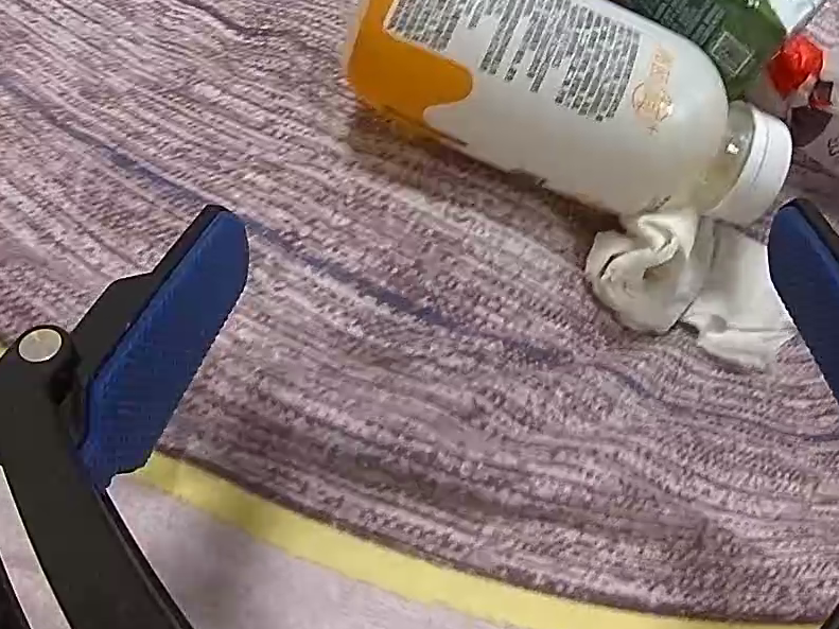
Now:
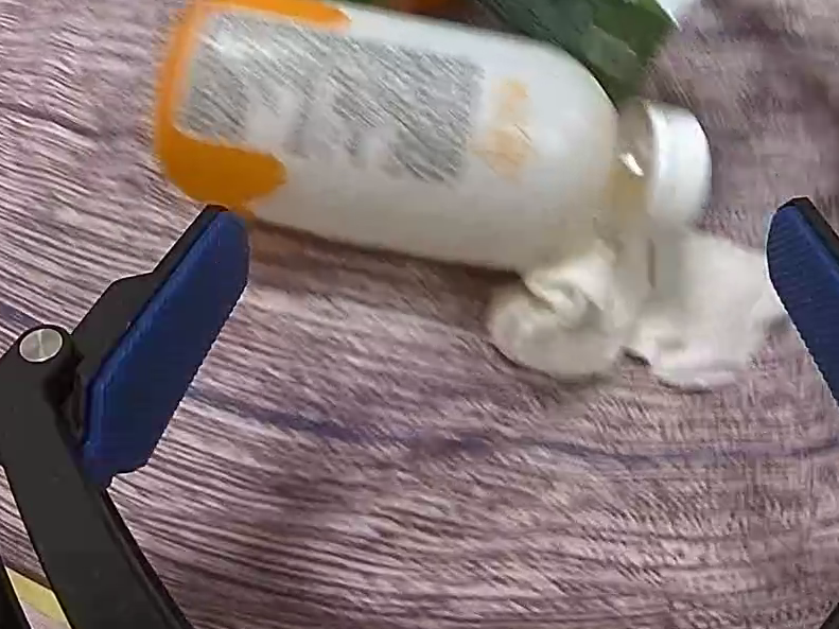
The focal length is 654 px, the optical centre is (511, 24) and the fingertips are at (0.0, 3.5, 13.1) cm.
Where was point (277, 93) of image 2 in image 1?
[481, 18]
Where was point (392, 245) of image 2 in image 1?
[530, 171]
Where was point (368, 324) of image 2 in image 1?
[488, 234]
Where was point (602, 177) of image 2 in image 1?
[713, 149]
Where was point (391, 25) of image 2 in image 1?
out of view
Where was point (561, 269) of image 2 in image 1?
[664, 216]
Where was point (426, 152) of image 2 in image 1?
[589, 90]
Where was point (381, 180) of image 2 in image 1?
[549, 107]
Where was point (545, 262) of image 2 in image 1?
[652, 209]
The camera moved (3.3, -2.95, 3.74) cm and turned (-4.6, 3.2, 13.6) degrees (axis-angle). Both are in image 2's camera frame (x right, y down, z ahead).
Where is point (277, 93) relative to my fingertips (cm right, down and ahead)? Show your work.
In image 1: (481, 18)
Lens distortion: too large to triangulate
Depth by eye ≈ 13.8 cm
Right of the camera ≈ -5.2 cm
Down from the camera ≈ 1.5 cm
Offset = (right, down, depth) − fingertips = (-5.2, 1.5, 13.8) − (0.0, 3.5, 13.1) = (-5.2, -2.0, 0.7) cm
Is that point where the fingertips would close? no
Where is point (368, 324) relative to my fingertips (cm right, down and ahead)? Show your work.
In image 1: (488, 234)
Lens distortion: too large to triangulate
Depth by eye ≈ 15.7 cm
Right of the camera ≈ -3.8 cm
Down from the camera ≈ 7.9 cm
Offset = (right, down, depth) − fingertips = (-3.8, 7.9, 15.7) − (0.0, 3.5, 13.1) = (-3.8, 4.4, 2.6) cm
Is that point where the fingertips would close? no
